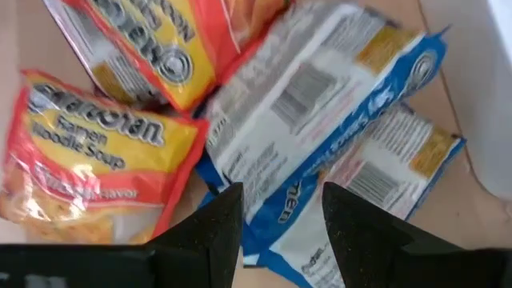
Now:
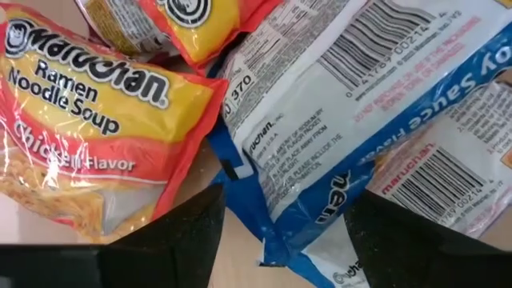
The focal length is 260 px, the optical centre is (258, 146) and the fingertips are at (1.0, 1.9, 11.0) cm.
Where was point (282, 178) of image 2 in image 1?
[251, 192]
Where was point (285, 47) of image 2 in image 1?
[249, 97]
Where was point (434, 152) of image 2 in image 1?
[363, 165]
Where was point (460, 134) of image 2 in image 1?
[380, 151]
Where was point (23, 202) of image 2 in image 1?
[39, 233]
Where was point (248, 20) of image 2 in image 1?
[221, 75]
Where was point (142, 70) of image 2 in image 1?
[142, 119]
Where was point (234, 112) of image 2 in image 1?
[215, 146]
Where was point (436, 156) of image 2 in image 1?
[365, 168]
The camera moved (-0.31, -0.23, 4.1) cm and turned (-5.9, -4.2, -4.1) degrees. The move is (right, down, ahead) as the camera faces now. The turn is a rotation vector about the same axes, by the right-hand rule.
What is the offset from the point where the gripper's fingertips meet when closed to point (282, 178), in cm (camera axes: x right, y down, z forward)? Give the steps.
Match in image 1: (251, 192)
Lens distortion: small
With the camera's turn undone = (251, 192) rotated by (5.9, 4.2, 4.1) degrees = (268, 165)
Disparity in x = 268 - 282 = -14 px
Pixels from centre = 268 - 258 = 10 px
Depth = (focal length × move right - pixels from centre × move ahead) / disparity = (260 × (-0.31) - 10 × 4.1) / (-14) = (-80.6 - 41) / (-14) = -121.6 / (-14) = 8.7 cm
Right of the camera = (x - centre x) × depth / focal length = (282 - 258) × 8.7 / 260 = 0.8 cm
Down from the camera = (y - centre y) × depth / focal length = (178 - 146) × 8.7 / 260 = 1.1 cm
Offset = (right, down, depth) - fingertips = (0.8, 1.1, 8.7) - (1.0, 1.9, 11.0) = (-0.2, -0.8, -2.3) cm
Would closing now pinch that exact spot? maybe
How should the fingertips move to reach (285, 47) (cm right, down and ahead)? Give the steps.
Match in image 1: (249, 97)
Lens distortion: small
With the camera's turn undone = (249, 97) rotated by (5.9, 4.2, 4.1) degrees = (273, 69)
Disparity in y = 69 - 47 = 22 px
Pixels from centre = 69 - 146 = -77 px
Depth = (focal length × move down - pixels from centre × move ahead) / disparity = (260 × (-0.23) - (-77) × 4.1) / 22 = (-59.8 - (-315.7)) / 22 = 255.9 / 22 = 11.6 cm
Right of the camera = (x - centre x) × depth / focal length = (285 - 258) × 11.6 / 260 = 1.2 cm
Down from the camera = (y - centre y) × depth / focal length = (47 - 146) × 11.6 / 260 = -4.4 cm
Offset = (right, down, depth) - fingertips = (1.2, -4.4, 11.6) - (1.0, 1.9, 11.0) = (0.2, -6.3, 0.6) cm
Would closing now pinch that exact spot? no
